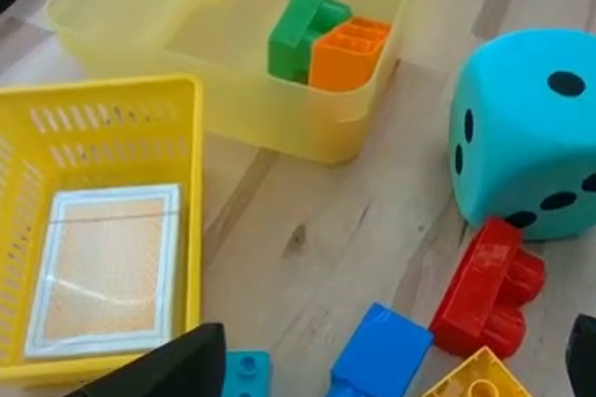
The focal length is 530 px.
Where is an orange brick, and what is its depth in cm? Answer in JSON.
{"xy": [353, 46], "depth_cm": 29.0}
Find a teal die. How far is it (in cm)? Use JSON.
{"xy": [552, 131], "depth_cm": 22.7}
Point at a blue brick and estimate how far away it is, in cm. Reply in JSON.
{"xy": [369, 370], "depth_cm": 22.6}
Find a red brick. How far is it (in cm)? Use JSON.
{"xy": [490, 288], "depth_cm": 24.6}
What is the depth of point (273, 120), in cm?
29.1
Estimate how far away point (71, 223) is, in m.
0.27
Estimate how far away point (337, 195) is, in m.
0.31
